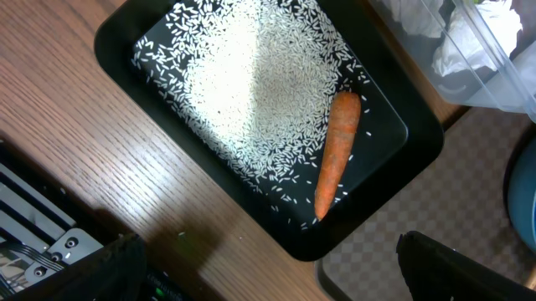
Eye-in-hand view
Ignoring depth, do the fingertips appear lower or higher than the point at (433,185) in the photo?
lower

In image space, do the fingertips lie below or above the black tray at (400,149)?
below

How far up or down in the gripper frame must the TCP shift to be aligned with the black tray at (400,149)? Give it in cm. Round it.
5cm down

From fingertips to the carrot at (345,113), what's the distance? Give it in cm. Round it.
~18cm

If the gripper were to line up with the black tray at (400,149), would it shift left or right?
right

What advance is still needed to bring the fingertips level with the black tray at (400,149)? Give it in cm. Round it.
~19cm

